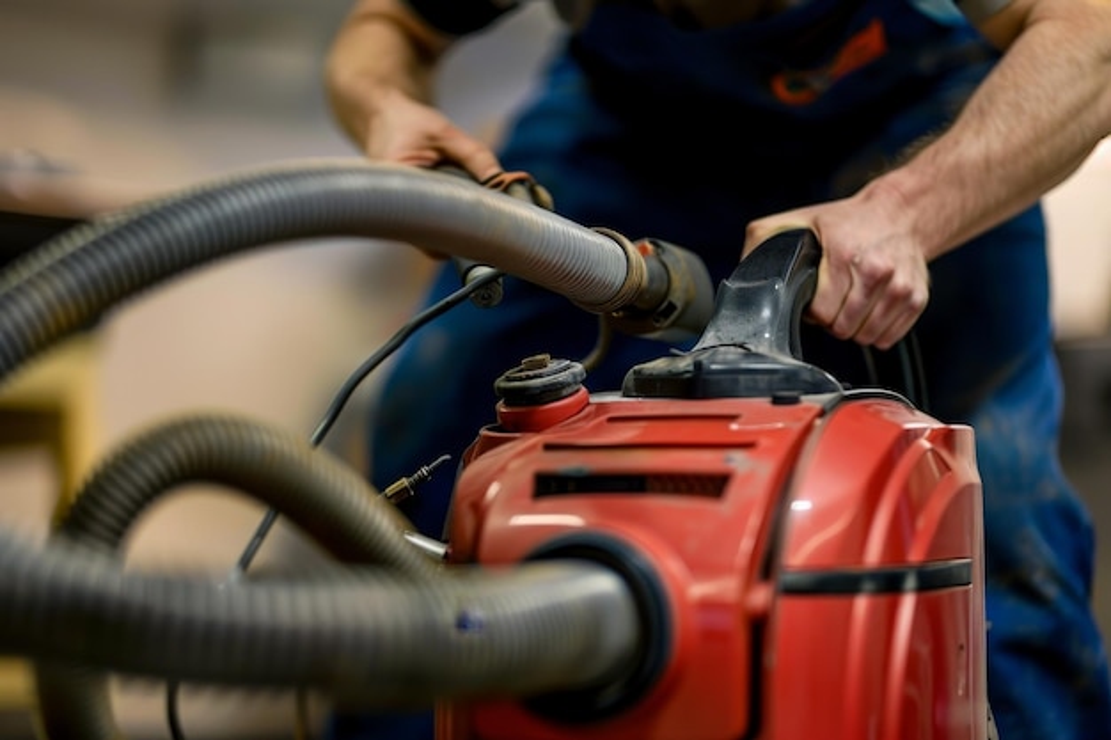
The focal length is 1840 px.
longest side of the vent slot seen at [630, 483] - 0.101 metres
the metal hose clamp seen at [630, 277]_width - 0.046 metres
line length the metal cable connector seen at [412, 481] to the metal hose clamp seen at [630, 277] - 0.195 metres
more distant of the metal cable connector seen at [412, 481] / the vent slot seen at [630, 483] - the metal cable connector
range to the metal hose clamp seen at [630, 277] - 1.157 metres
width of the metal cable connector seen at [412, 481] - 0.012 metres
